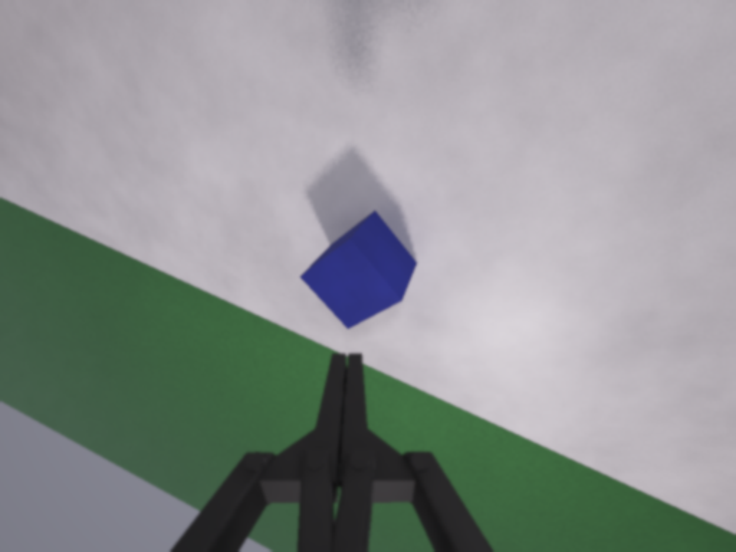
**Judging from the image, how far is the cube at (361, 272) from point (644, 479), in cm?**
approx. 27.3 centimeters

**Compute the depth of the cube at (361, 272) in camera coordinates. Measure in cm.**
approx. 17.1 centimeters

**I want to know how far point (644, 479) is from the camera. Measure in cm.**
approx. 24.1 centimeters

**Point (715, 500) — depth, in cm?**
approx. 23.0 centimeters

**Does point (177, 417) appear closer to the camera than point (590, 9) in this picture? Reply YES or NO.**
NO

